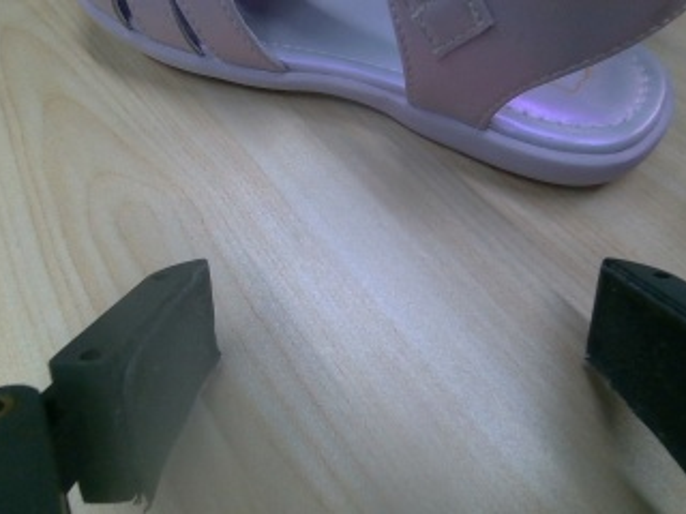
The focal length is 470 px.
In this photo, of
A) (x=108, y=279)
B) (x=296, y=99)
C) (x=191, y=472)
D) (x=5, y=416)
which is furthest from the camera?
(x=296, y=99)

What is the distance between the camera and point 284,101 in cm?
14.0

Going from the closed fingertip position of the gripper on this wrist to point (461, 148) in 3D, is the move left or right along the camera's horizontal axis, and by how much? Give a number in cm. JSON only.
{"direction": "right", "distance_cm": 1.8}

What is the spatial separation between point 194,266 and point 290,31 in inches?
3.44

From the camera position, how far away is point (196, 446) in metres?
0.094

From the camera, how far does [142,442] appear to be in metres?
0.064

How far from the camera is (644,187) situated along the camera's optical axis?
0.392ft

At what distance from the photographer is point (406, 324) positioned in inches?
4.11

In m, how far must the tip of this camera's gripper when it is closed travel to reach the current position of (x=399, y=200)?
0.023

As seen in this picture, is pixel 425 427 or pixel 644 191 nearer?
pixel 425 427

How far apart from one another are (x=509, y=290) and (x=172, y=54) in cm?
11.6

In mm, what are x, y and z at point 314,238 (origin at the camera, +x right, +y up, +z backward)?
(-7, 5, -116)

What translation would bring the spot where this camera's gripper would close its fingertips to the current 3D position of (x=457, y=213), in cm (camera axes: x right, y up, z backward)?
(1.6, 1.8, -0.6)

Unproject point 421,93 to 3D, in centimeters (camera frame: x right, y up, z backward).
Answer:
(1.9, 4.0, -11.2)

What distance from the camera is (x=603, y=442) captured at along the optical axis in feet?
0.296

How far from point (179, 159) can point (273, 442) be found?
8.0 centimetres

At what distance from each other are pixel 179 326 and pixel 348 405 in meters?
0.040

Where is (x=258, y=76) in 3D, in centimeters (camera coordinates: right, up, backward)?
(-2.4, 5.2, -13.4)

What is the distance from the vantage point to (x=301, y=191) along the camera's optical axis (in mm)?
123

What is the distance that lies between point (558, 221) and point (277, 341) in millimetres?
75

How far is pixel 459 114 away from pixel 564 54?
0.029 meters

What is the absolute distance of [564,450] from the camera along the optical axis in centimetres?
9.0

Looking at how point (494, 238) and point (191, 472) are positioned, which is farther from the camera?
point (494, 238)

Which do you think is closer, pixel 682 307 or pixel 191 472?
pixel 682 307

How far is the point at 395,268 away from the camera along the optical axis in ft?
0.365

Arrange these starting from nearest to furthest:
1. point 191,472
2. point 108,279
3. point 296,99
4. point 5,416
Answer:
point 5,416 < point 191,472 < point 108,279 < point 296,99

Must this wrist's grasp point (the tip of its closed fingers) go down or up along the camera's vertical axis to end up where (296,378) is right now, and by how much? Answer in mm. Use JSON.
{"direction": "down", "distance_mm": 19}
